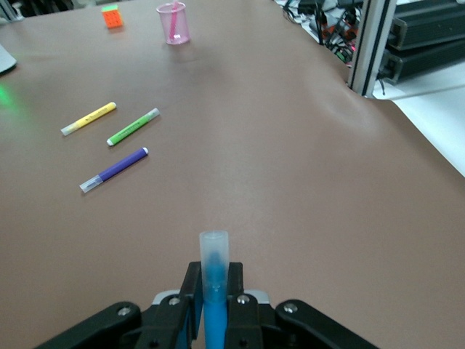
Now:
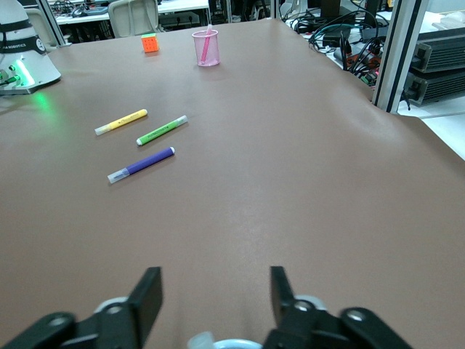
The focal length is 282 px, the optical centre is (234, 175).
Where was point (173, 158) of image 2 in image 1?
[147, 160]
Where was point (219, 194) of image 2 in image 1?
[196, 199]
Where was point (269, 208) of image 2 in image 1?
[247, 212]
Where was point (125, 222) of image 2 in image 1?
[102, 237]
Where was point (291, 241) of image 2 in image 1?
[269, 247]
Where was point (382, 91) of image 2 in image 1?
[358, 73]
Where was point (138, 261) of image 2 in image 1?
[119, 279]
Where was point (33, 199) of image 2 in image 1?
[3, 216]
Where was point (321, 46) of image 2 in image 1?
[296, 15]
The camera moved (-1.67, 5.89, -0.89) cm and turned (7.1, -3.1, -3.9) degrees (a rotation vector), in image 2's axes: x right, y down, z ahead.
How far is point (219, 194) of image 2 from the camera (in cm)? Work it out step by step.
Match in image 1: (196, 199)
Lens distortion: small
With the camera's turn undone = (196, 199) rotated by (-7.1, 3.1, 3.9) degrees = (208, 232)
Parallax in y = 232 - 194 = 38 px
Pixels from centre = 232 - 175 = 57 px
Depth = (focal length · move down - pixels from centre · move ahead) / parallax = (282 · 5.89 - 57 · (-0.89)) / 38 = (1660.98 - (-50.73)) / 38 = 1711.71 / 38 = 45.0 cm
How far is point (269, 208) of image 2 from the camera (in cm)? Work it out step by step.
Match in image 1: (247, 212)
Lens distortion: small
With the camera's turn undone = (247, 212) rotated by (-7.1, 3.1, 3.9) degrees = (259, 250)
Parallax in y = 250 - 208 = 42 px
Pixels from centre = 250 - 175 = 75 px
Depth = (focal length · move down - pixels from centre · move ahead) / parallax = (282 · 5.89 - 75 · (-0.89)) / 42 = (1660.98 - (-66.75)) / 42 = 1727.73 / 42 = 41.1 cm
